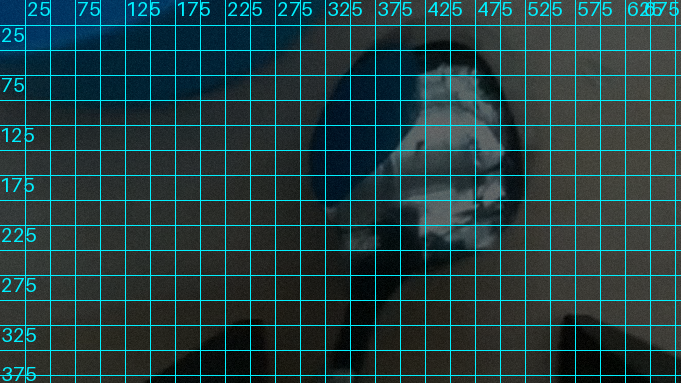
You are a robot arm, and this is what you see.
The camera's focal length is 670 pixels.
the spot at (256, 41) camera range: 108 mm.
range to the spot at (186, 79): 110 mm.
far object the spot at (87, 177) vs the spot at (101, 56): The spot at (87, 177).
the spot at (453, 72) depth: 106 mm.
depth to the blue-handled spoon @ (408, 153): 102 mm.
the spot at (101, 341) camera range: 120 mm.
